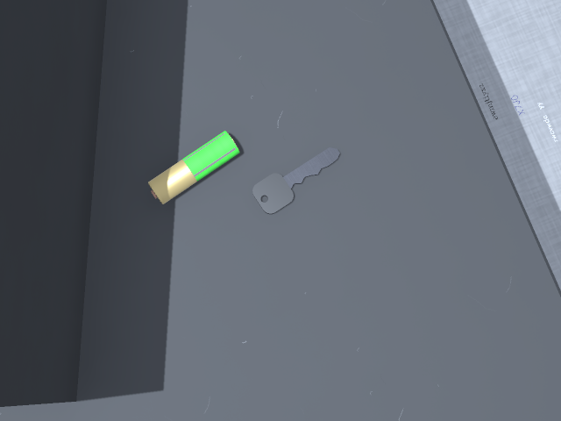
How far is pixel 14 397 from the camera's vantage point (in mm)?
428

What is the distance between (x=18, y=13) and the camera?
409 millimetres

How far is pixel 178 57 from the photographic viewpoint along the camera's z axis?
22.97 inches

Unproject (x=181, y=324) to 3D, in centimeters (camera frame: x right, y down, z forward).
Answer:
(-5.3, 6.0, 56.0)

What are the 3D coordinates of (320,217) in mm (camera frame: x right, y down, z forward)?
(21, 4, 568)

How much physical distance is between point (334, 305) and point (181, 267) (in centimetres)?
8.4

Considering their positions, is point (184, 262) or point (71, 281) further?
point (184, 262)

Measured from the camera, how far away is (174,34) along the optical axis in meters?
0.586

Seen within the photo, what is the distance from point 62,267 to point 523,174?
107.6 centimetres

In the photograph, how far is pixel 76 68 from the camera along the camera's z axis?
51.8 cm

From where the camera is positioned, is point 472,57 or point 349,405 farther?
point 472,57

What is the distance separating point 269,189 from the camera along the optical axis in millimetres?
568

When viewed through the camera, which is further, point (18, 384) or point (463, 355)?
point (463, 355)

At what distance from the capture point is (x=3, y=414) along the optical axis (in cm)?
55.3

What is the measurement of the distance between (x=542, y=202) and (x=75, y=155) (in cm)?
105.9

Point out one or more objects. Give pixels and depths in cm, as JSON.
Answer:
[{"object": "battery", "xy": [194, 167], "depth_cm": 55.9}]

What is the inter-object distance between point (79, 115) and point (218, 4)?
0.111m

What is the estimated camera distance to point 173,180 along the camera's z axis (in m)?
0.558
